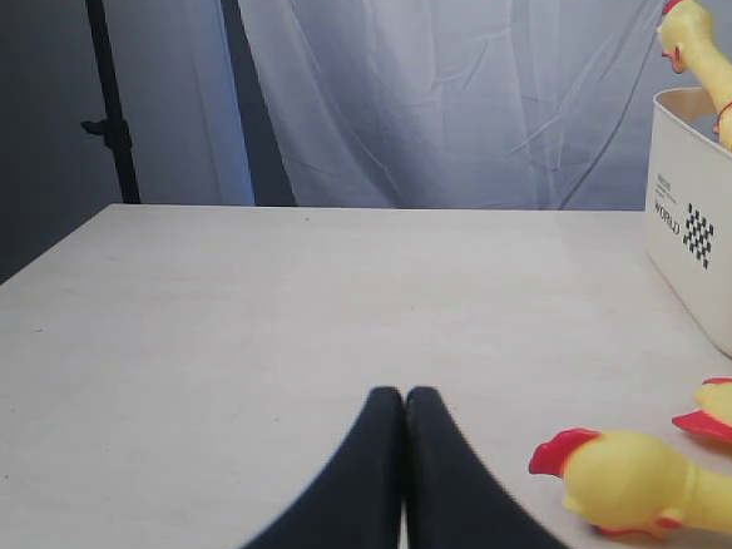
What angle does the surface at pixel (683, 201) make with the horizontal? 86°
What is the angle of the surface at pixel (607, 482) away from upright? 18°
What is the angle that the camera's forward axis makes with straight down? 61°
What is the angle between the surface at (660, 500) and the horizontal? 77°
